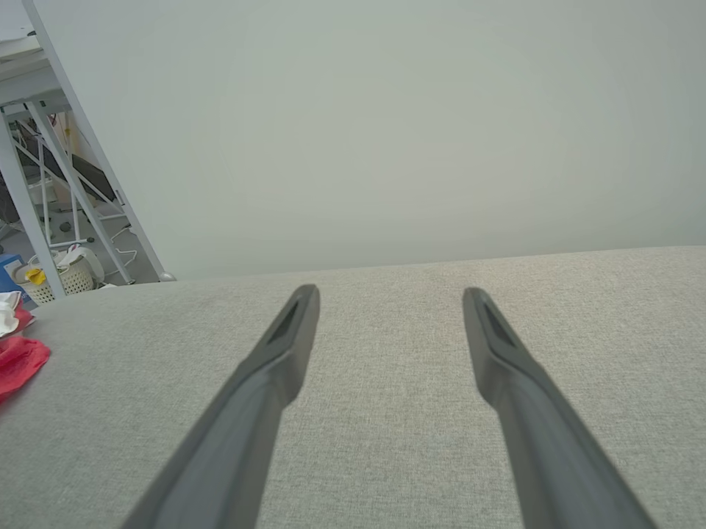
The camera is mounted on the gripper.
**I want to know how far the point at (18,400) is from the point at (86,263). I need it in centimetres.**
The straight-line distance between the point at (18,400) and the point at (86,263) is 124.1 cm.

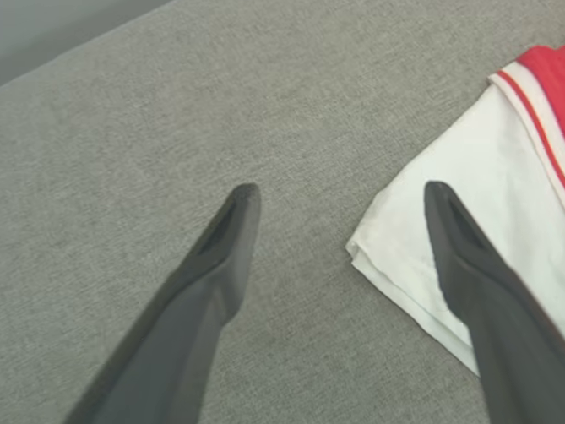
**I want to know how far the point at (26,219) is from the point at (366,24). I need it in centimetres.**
The straight-line distance between the point at (26,219) and the point at (366,24) is 20.6 cm.

